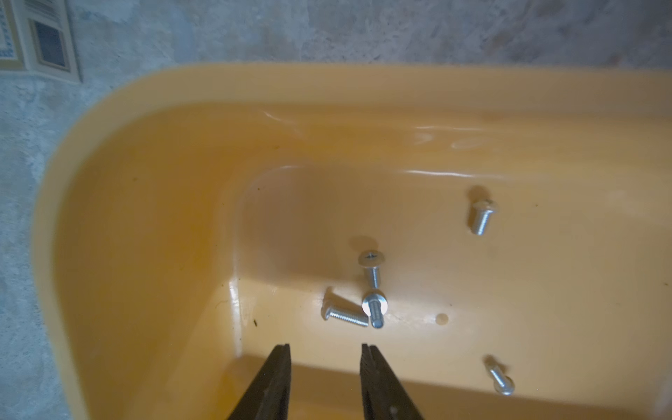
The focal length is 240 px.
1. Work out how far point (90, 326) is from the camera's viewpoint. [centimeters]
Point (90, 326) sits about 6.4 centimeters away.
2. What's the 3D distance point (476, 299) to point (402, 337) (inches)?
Approximately 1.5 inches.
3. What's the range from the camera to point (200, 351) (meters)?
Approximately 0.107 meters.
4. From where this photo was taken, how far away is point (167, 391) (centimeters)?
It's about 9.2 centimeters away.
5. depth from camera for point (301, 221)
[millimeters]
107 millimeters.
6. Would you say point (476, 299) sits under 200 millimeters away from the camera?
yep
